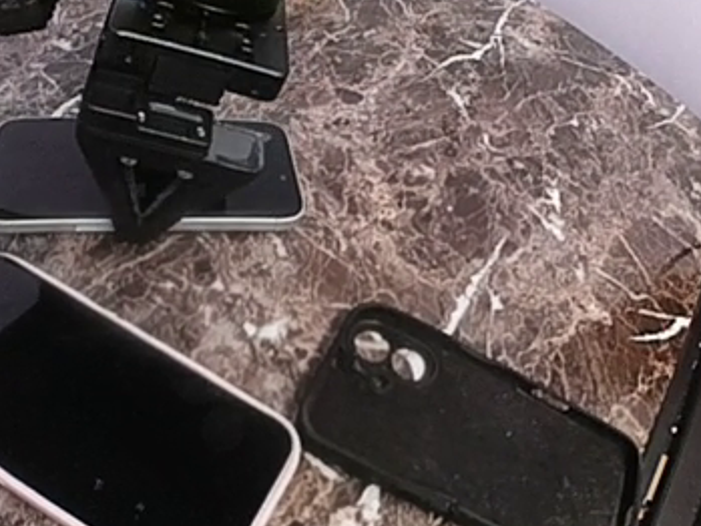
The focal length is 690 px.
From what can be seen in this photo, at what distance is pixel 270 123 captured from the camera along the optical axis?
36.3 centimetres

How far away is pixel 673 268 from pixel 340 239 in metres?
0.22

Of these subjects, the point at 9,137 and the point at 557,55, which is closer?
the point at 9,137

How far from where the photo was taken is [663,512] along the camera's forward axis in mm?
285

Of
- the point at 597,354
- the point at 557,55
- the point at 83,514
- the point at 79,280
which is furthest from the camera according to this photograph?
the point at 557,55

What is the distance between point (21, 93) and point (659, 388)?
367 millimetres

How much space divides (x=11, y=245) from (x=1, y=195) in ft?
0.08

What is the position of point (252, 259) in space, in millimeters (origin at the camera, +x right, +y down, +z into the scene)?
(-43, -1, 304)

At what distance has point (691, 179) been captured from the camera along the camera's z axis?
477 mm

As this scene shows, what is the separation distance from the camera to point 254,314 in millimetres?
285

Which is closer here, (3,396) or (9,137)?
(3,396)

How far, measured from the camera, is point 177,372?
243mm

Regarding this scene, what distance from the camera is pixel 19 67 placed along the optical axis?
1.112 ft

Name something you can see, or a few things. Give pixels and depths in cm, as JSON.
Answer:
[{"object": "empty black phone case", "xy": [473, 444], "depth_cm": 27.4}, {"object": "pink-edged phone", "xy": [91, 420], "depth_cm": 22.3}]

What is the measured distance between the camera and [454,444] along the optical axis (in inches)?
10.68

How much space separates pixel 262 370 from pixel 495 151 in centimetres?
21.7

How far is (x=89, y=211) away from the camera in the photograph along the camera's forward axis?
0.931ft

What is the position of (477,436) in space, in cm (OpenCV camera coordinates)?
(5.3, 7.1, 27.7)
